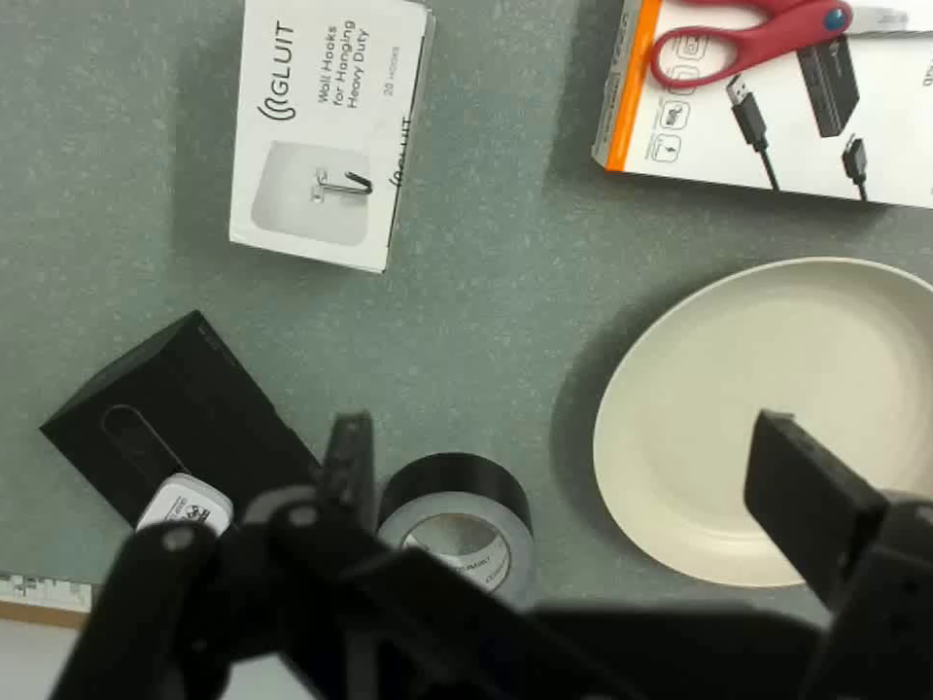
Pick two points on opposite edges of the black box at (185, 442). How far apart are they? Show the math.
Physical span ≈ 12.2 cm
Endpoints: (110, 502), (257, 385)
Apparent span = √((257 − 110)² + (502 − 385)²) = 188 px
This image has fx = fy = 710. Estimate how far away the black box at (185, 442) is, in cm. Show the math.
Distance from the camera = focal length × physical span / apparent span = 710 × 12.2 / 188 = 46.1 cm
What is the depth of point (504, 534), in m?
0.50
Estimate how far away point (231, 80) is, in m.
0.43
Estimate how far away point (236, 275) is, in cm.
48.7
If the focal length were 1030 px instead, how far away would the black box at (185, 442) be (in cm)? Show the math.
Distance from the camera = focal length × physical span / apparent span = 1030 × 12.2 / 188 = 66.8 cm
